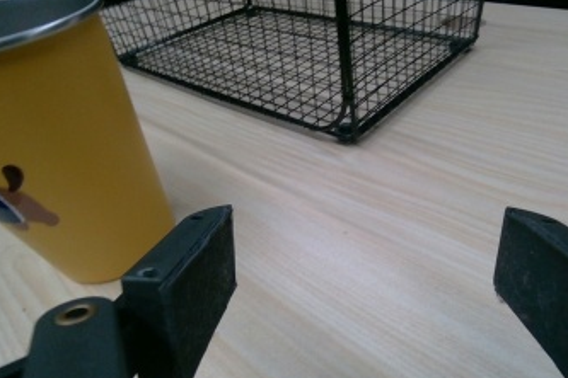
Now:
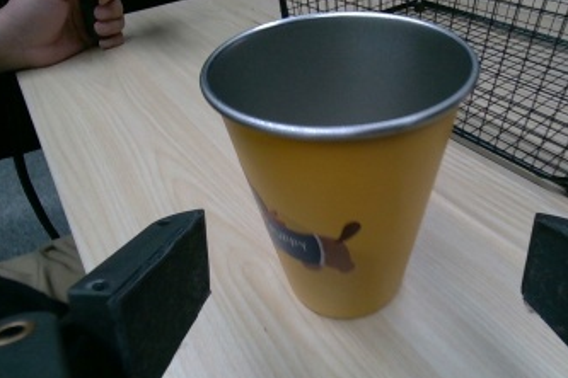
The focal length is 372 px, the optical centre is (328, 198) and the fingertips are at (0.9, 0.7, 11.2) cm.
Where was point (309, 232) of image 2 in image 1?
out of view
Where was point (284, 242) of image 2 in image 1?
out of view
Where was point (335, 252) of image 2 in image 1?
[23, 204]
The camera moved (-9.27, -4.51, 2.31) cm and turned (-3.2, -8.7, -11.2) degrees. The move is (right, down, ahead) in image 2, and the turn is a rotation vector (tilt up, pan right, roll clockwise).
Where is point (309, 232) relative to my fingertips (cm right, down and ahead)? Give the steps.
Same point in image 1: out of view, so can't triangulate
Depth ≈ 12.3 cm
Right of the camera = (x − centre x) × depth ÷ focal length = (309 − 328) × 12.3 ÷ 372 = -0.6 cm
Down from the camera = (y − centre y) × depth ÷ focal length = (232 − 198) × 12.3 ÷ 372 = 1.1 cm
From the fingertips = (right, down, depth) − fingertips = (-0.6, 1.1, 12.3) − (0.9, 0.7, 11.2) = (-1.5, 0.4, 1.1) cm
Would the fingertips close on that exact spot? maybe
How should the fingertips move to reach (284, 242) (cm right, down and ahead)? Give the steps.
Same point in image 1: out of view, so can't triangulate
Depth ≈ 13.8 cm
Right of the camera = (x − centre x) × depth ÷ focal length = (284 − 328) × 13.8 ÷ 372 = -1.6 cm
Down from the camera = (y − centre y) × depth ÷ focal length = (242 − 198) × 13.8 ÷ 372 = 1.6 cm
From the fingertips = (right, down, depth) − fingertips = (-1.6, 1.6, 13.8) − (0.9, 0.7, 11.2) = (-2.5, 0.9, 2.6) cm
Would the fingertips close on that exact spot? no
